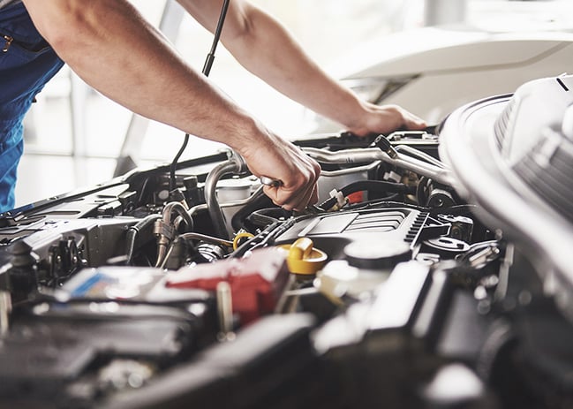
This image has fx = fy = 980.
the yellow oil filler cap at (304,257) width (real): 5.2 centimetres
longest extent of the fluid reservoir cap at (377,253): 6.8 centimetres
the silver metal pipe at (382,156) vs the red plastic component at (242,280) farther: the silver metal pipe
